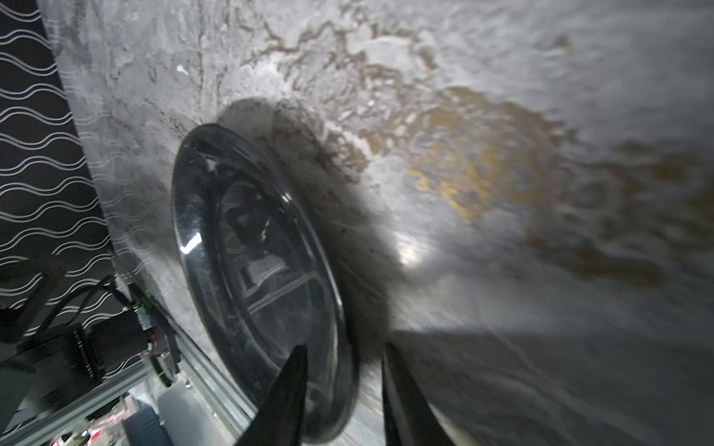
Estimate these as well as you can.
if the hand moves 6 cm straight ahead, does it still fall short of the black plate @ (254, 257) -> no
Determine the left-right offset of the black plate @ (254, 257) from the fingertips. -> 4.6 cm left
